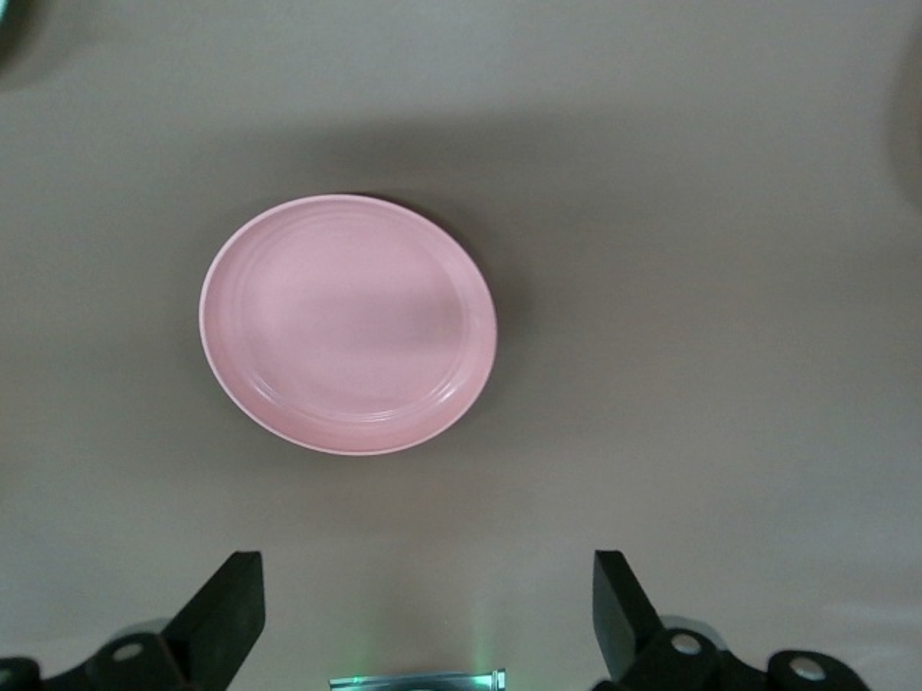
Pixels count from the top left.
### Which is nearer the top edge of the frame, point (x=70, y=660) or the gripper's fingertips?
The gripper's fingertips are closer to the top edge than point (x=70, y=660).

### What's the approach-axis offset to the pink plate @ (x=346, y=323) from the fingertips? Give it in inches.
The forward distance from the fingertips along the gripper's pointing direction to the pink plate @ (x=346, y=323) is 9.4 inches.

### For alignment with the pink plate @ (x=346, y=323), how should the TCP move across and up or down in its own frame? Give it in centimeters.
The in-plane displacement from the gripper axis to the pink plate @ (x=346, y=323) amounts to 7.5 centimeters to the left and 6.2 centimeters up.

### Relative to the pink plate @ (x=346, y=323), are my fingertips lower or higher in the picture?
In the picture, the fingertips appear lower than the pink plate @ (x=346, y=323).

